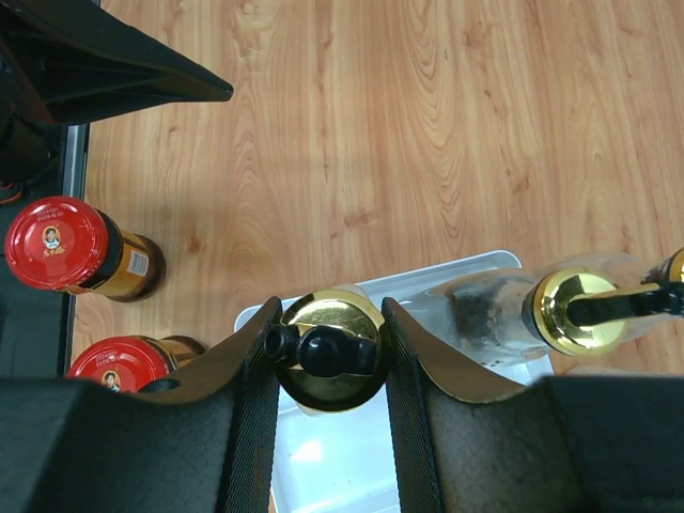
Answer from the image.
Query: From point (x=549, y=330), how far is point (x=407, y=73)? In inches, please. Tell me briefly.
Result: About 15.2 inches, straight-line.
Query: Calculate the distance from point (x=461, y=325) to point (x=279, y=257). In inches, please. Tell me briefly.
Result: They're about 9.1 inches apart.
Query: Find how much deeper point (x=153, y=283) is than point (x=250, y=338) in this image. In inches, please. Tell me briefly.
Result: Point (x=153, y=283) is 11.1 inches farther back.
